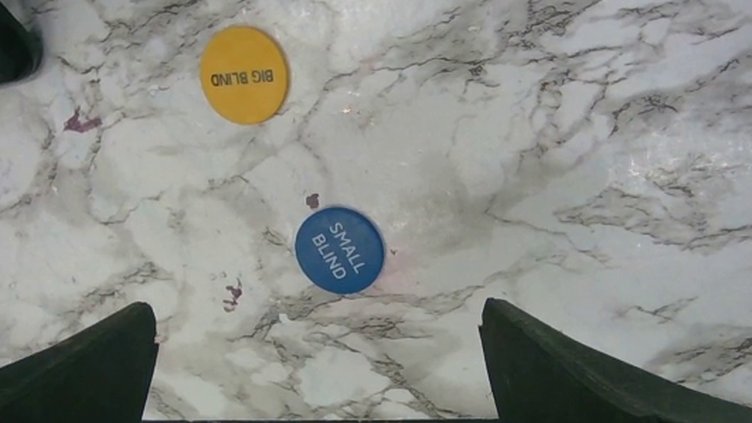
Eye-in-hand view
* **gripper lateral delta to the blue disc at pixel (340, 249):** 0.7 cm to the right
* **left/right shift for the yellow disc at pixel (242, 65):** 4.2 cm to the left
* **fingertips to the yellow disc at pixel (242, 65) along approach axis:** 16.5 cm
* **the blue disc at pixel (340, 249) range from camera:** 29.7 cm
